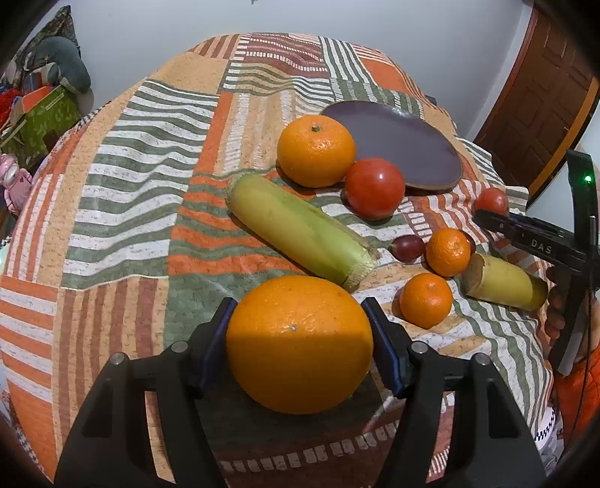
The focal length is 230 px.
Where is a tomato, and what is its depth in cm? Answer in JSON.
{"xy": [375, 187], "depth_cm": 16.0}
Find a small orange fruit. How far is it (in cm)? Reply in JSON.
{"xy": [426, 298], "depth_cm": 11.6}
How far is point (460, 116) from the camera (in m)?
1.447
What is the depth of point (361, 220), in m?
0.179
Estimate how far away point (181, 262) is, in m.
0.126
